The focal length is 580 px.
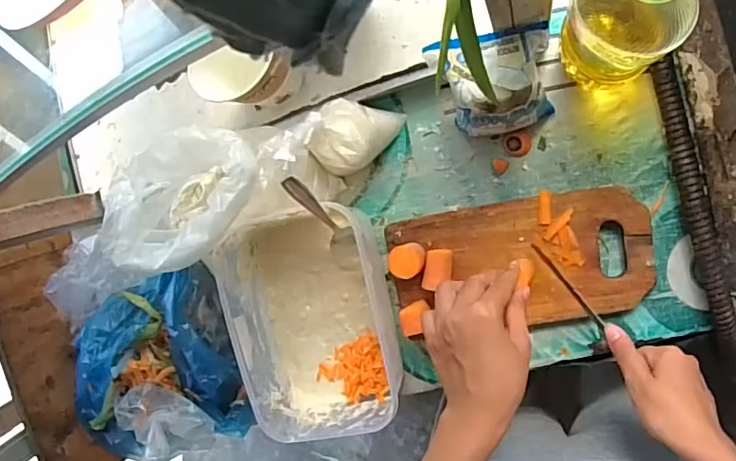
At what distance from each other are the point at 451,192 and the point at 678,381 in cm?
25.4

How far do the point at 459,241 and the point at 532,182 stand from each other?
8.3 centimetres

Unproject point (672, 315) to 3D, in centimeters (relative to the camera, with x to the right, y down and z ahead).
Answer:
(27.6, 7.2, 47.4)

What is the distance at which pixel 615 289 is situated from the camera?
47.6 cm

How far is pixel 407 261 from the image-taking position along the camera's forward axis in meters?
0.496

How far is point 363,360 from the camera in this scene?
538 mm

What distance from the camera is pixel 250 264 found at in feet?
1.782

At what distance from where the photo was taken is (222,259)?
49.5 centimetres

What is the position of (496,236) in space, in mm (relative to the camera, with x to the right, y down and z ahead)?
(111, 4, 499)

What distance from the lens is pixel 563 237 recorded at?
48.2 cm

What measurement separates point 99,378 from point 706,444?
56.5cm

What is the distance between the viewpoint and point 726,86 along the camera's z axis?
433 mm

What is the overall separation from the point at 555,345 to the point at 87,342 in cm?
46.3

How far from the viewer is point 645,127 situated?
0.469 meters

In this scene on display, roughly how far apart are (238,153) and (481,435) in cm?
27.2

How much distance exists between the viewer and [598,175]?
486 millimetres

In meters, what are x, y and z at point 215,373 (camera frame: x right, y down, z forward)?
(-0.150, 0.129, 0.536)
